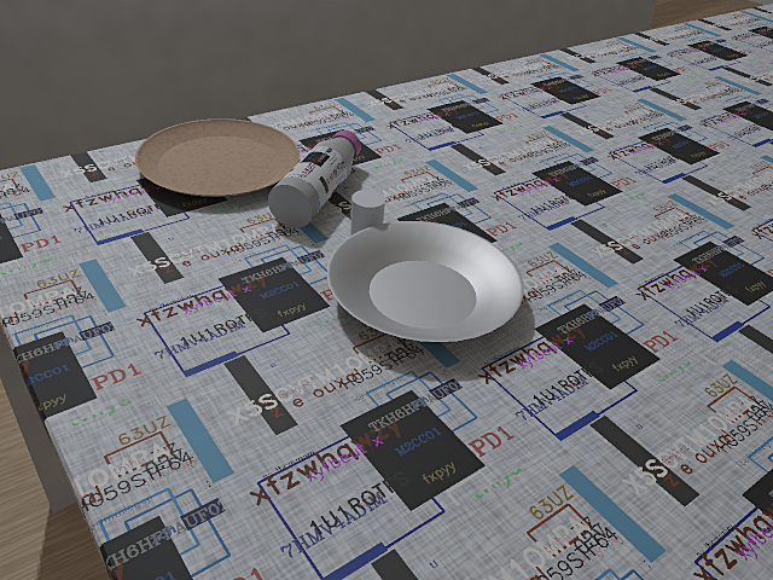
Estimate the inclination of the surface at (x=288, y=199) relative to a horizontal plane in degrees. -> 90°
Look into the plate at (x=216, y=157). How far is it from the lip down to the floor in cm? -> 1.1cm
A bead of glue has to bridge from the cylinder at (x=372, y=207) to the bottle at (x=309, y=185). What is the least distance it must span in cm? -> 2.8cm
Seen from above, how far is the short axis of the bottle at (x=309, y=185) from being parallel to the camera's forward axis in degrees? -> 71°
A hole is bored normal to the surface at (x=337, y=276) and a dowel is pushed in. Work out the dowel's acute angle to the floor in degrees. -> 59°
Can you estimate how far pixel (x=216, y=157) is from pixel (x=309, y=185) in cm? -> 14.9cm
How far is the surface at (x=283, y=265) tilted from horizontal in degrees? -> 0°
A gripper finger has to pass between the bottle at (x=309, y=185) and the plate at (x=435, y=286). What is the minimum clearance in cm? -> 4.7cm
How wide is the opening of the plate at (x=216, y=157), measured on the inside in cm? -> 15.2cm
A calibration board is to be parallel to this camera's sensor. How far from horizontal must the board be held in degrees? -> 52°
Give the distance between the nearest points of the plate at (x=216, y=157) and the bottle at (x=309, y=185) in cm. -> 1.0cm
